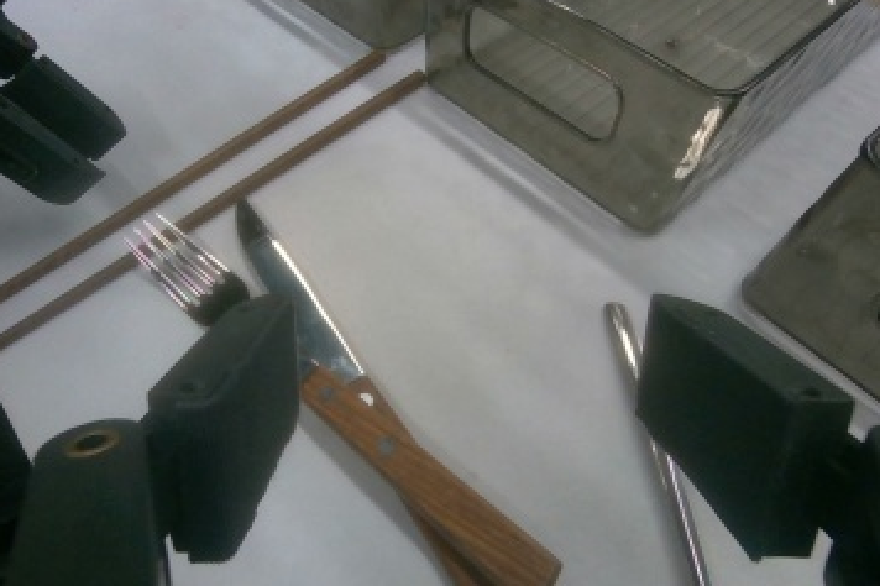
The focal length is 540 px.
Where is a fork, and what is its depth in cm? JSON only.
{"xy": [203, 285], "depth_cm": 22.1}
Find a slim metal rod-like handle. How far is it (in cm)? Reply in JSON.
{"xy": [629, 347], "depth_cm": 20.8}
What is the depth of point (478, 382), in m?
0.202
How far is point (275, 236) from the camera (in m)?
0.240
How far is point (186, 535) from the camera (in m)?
0.069
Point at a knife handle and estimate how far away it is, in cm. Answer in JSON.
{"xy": [505, 555], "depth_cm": 14.9}
